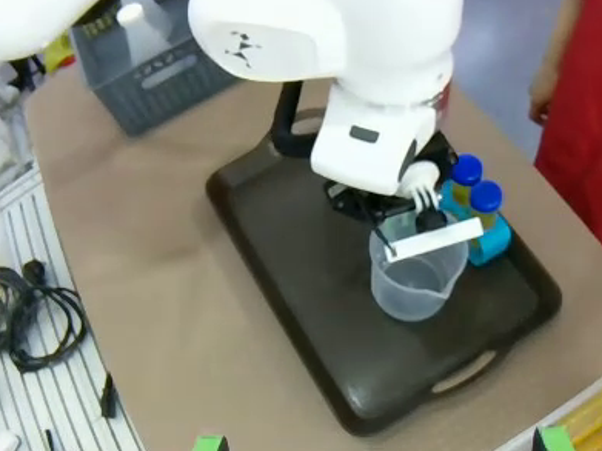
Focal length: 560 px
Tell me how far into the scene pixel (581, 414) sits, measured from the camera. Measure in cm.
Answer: 47.6
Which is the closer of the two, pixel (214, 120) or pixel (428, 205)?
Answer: pixel (428, 205)
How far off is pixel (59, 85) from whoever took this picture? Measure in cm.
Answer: 92.8
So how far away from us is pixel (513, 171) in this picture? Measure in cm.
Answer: 68.5
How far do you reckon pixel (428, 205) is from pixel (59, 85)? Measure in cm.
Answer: 77.1
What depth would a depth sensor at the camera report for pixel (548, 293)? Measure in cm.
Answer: 58.3
